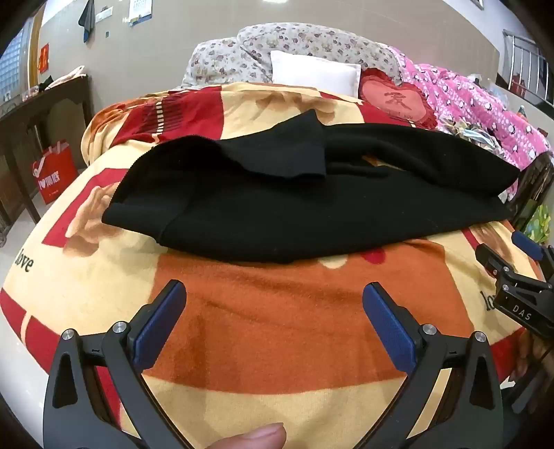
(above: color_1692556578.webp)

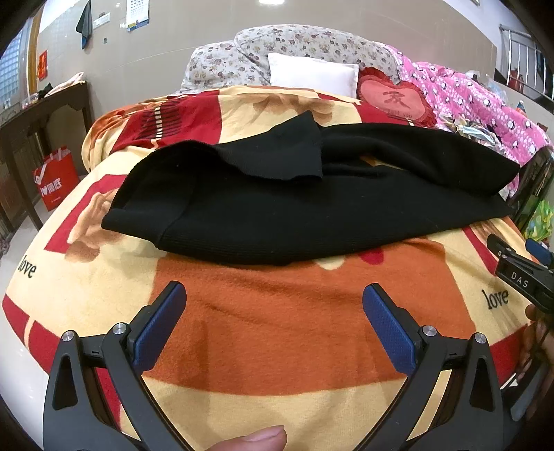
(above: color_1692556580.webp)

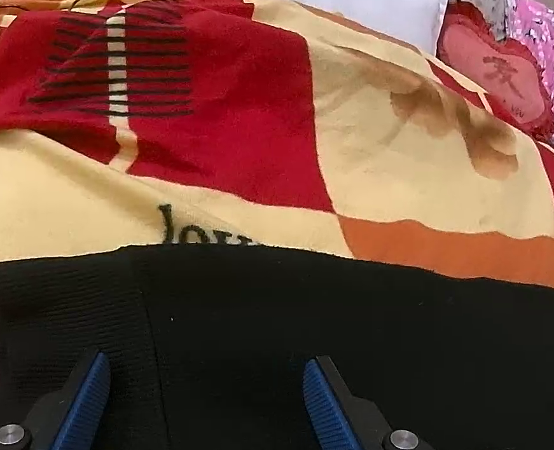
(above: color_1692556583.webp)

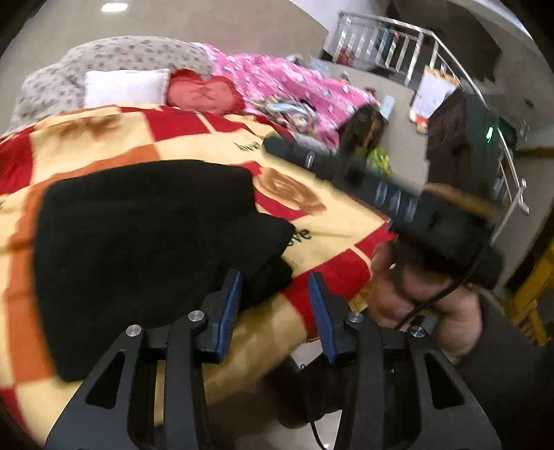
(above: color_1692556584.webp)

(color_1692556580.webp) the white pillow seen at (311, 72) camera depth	28.1 inches.
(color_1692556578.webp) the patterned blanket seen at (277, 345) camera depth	4.3 inches.
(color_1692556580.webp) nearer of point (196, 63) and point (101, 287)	Point (101, 287).
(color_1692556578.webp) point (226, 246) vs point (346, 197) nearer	Point (226, 246).
